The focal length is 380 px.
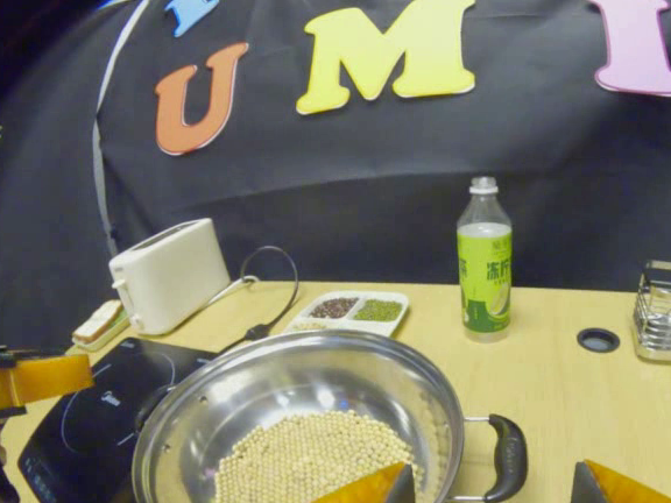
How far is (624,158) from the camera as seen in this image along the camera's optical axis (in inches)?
19.24

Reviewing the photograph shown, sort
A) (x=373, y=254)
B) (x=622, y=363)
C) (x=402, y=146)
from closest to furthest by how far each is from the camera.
(x=622, y=363) → (x=402, y=146) → (x=373, y=254)

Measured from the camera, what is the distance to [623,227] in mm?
519

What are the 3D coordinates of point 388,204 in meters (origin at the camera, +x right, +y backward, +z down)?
(0.097, -0.714, -0.103)

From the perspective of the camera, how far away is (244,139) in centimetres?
80.6

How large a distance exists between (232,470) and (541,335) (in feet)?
1.29

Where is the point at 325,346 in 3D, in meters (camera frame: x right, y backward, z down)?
(-0.012, -0.358, 0.103)

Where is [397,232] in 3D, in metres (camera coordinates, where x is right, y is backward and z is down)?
(0.119, -0.721, -0.042)

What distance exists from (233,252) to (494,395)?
0.74m

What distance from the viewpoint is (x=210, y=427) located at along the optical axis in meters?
0.32

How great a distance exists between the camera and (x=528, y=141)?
0.57 meters

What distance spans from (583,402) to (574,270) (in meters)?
0.41

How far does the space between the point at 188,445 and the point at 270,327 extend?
0.28 meters

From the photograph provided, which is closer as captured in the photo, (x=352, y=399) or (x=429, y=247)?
(x=352, y=399)

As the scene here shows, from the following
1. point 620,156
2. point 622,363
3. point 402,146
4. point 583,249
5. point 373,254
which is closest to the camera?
point 622,363

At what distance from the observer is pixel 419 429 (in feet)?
0.85

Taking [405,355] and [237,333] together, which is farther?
[237,333]

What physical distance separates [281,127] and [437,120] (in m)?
0.33

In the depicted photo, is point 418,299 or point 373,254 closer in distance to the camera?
point 418,299

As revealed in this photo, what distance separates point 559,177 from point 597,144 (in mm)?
99

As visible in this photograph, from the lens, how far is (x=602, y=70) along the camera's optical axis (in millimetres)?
462

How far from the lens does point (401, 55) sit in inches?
24.84

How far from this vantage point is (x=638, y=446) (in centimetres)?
18.7
